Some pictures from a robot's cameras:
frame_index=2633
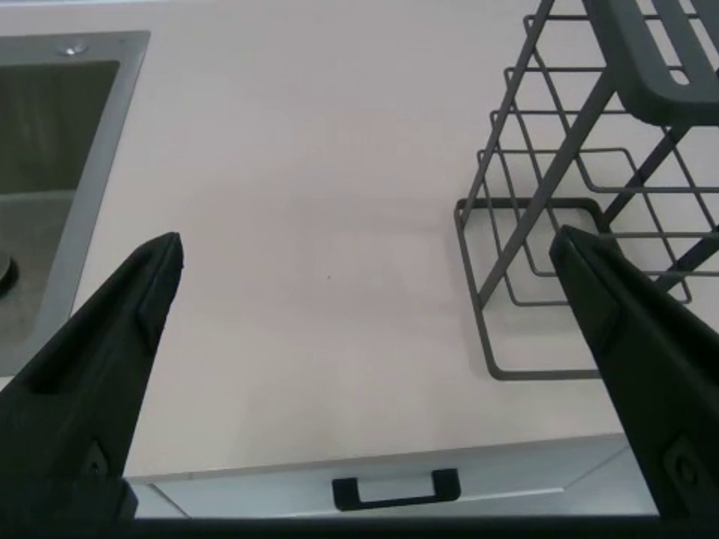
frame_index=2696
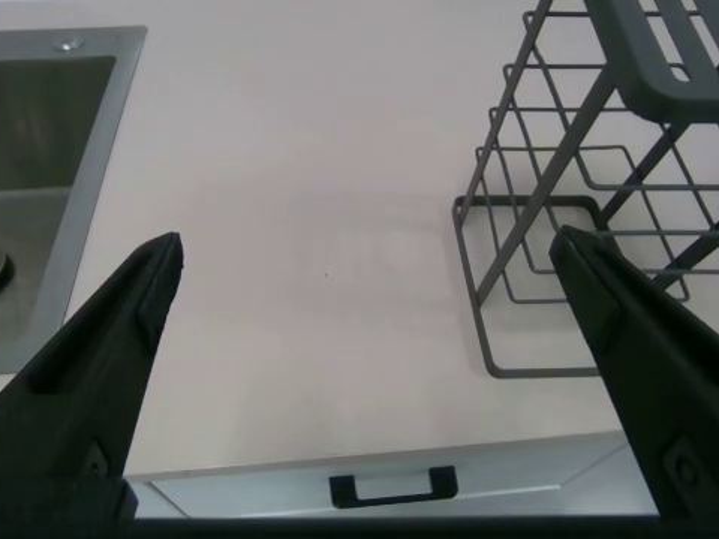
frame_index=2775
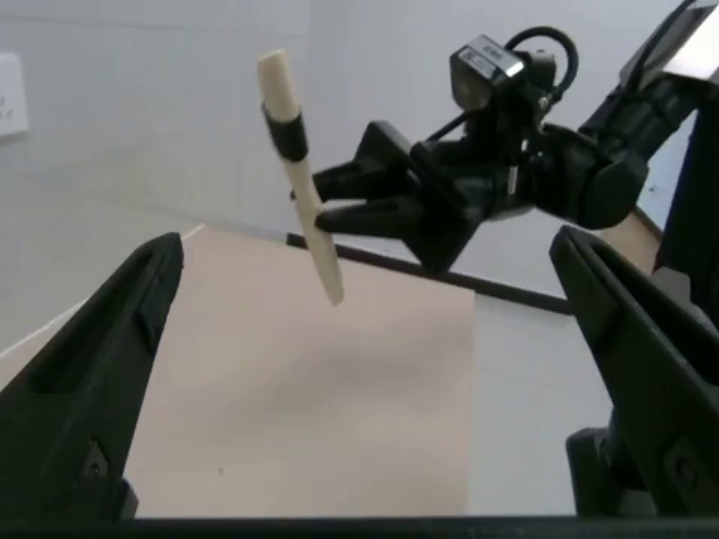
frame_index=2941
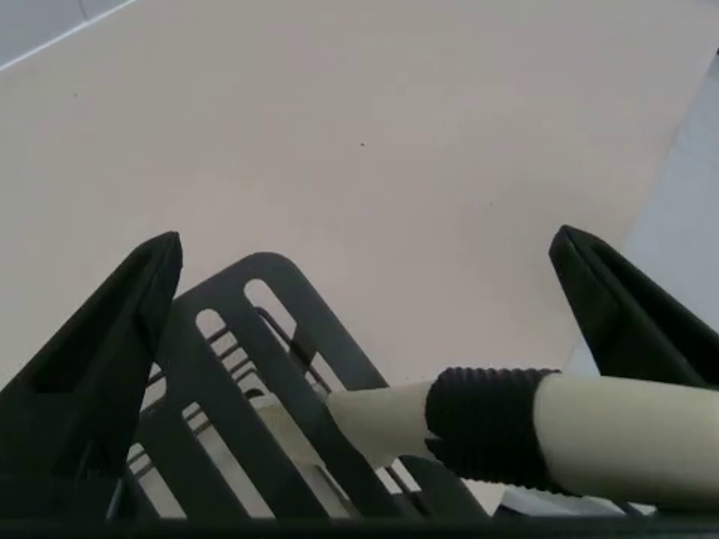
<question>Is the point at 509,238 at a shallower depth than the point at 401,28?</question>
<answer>Yes.</answer>
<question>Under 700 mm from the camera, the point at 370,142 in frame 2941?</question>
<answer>Yes.</answer>
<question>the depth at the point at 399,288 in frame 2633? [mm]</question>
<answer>368 mm.</answer>
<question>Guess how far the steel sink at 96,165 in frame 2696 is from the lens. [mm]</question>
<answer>414 mm.</answer>
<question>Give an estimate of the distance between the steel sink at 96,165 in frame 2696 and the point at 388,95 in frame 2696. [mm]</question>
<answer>287 mm.</answer>
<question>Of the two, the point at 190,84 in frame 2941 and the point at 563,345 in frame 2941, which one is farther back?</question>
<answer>The point at 190,84 in frame 2941.</answer>
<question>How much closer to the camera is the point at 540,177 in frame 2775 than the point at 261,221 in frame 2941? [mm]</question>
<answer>83 mm.</answer>
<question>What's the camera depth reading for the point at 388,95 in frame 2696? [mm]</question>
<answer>506 mm.</answer>
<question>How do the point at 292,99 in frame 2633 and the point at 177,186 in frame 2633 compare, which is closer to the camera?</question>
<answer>The point at 177,186 in frame 2633.</answer>
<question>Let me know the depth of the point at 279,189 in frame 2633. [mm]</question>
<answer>420 mm.</answer>
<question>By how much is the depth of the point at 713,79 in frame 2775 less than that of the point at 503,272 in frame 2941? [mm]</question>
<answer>88 mm.</answer>
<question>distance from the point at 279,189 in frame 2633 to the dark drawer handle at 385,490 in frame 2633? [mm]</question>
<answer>264 mm.</answer>
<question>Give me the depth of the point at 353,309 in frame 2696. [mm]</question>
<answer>353 mm.</answer>
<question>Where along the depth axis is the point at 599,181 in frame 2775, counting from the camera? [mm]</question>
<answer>356 mm.</answer>
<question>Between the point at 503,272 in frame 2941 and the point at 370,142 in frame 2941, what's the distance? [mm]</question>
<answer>192 mm.</answer>
